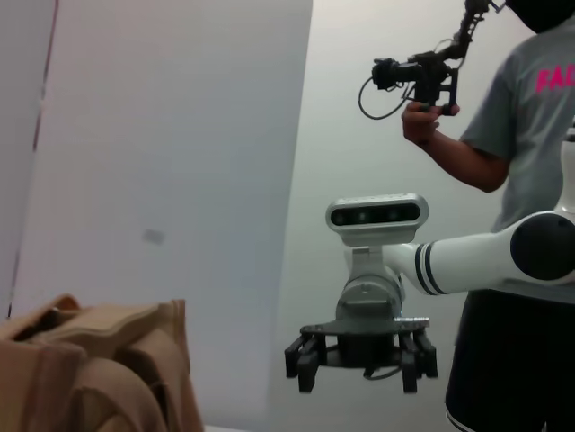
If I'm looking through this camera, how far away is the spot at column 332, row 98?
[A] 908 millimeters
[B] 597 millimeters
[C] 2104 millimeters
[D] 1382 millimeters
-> [C]
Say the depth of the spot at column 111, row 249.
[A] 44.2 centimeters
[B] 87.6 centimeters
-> [B]
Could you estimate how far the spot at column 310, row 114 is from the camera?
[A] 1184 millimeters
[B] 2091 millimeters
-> [B]
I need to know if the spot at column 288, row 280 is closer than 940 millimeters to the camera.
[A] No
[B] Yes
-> [A]
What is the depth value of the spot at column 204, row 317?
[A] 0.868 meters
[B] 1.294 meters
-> [A]
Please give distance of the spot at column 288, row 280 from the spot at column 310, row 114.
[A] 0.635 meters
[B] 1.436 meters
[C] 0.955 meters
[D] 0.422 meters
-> [A]
